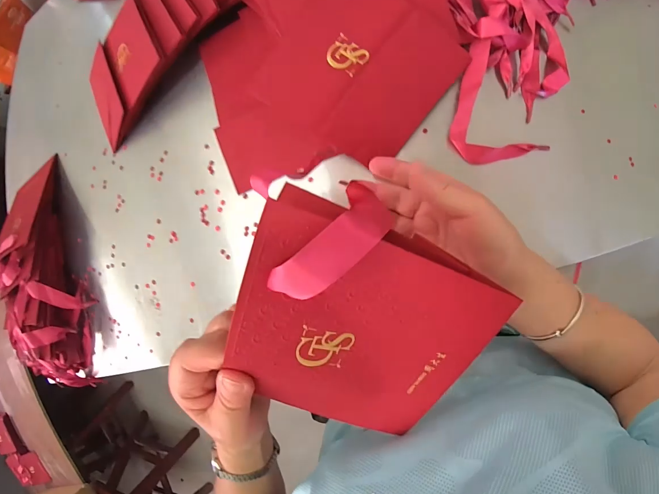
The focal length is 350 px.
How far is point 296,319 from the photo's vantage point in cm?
17.4

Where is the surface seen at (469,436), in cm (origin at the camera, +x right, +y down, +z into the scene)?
(8.7, 12.6, 19.2)

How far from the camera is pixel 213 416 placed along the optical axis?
0.196m

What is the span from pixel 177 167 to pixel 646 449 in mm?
466

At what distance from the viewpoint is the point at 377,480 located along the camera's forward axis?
0.195 metres

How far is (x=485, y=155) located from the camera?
0.936 ft

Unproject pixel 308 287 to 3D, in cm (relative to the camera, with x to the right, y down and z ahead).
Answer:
(-1.0, 1.7, 15.2)

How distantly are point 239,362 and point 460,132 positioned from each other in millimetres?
257

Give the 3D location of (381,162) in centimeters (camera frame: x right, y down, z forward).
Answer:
(4.2, -7.0, 28.1)

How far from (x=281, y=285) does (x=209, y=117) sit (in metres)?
0.258

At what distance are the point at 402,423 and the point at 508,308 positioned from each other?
0.116 m

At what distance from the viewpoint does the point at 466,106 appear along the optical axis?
280mm

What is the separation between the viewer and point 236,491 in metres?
0.268

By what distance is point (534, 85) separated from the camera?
26.7 centimetres

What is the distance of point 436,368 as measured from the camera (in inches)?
7.68

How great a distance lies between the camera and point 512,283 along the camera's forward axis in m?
0.220
